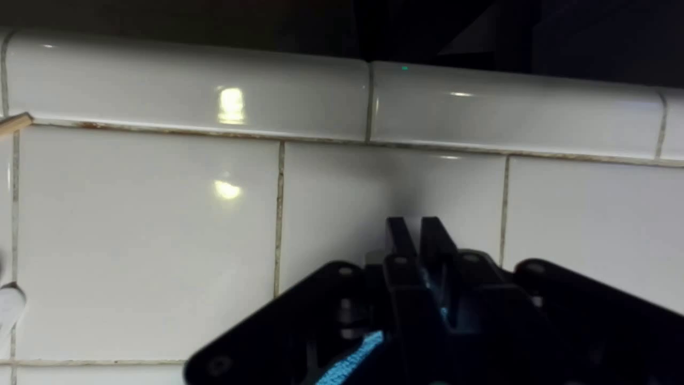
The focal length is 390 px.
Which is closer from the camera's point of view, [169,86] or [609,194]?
[169,86]

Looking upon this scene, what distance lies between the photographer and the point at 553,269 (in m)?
0.119

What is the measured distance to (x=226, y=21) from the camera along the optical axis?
3.245 ft

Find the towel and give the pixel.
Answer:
(347,363)

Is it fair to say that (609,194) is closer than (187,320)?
No

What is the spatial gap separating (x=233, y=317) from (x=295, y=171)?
73mm

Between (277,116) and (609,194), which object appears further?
(609,194)

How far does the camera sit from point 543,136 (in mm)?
195

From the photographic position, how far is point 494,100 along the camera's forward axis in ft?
0.627

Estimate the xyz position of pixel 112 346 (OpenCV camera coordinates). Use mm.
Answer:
(-103, 67, 175)

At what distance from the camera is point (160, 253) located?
0.176 m

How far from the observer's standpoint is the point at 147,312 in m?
0.176

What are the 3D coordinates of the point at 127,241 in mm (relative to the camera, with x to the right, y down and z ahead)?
(-96, 21, 175)

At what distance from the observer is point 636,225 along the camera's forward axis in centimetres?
20.2

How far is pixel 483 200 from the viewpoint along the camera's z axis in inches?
7.58

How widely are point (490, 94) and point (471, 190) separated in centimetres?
4.7

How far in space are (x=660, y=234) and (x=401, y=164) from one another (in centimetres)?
14.2
